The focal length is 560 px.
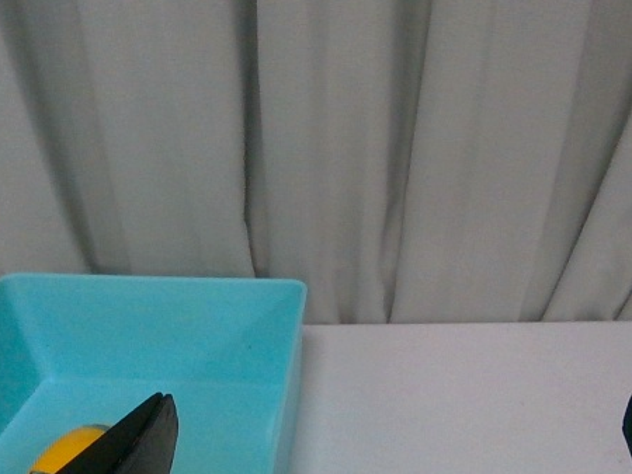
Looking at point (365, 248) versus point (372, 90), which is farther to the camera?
point (365, 248)

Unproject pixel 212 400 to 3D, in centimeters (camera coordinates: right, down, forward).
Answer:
(-8.5, 13.5, 45.6)

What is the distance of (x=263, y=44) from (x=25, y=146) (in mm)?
201

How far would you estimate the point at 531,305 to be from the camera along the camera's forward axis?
0.529m

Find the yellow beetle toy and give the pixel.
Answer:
(65,453)

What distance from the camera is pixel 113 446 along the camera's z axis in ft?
0.266

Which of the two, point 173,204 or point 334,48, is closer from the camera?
point 334,48

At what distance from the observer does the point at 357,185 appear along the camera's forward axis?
456 millimetres

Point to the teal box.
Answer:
(174,342)

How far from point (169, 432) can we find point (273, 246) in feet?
1.270

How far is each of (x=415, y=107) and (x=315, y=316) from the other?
0.693 ft

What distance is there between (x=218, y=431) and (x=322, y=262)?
164 mm

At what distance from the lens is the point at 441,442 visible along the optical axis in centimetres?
41.4

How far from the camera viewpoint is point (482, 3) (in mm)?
377

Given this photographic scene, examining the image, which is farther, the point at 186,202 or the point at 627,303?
the point at 627,303

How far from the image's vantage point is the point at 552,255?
49.8 centimetres

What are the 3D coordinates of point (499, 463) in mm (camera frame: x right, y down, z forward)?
(135, 167, 395)

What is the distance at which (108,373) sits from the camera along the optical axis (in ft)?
1.532

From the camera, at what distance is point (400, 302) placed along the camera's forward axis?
20.45 inches
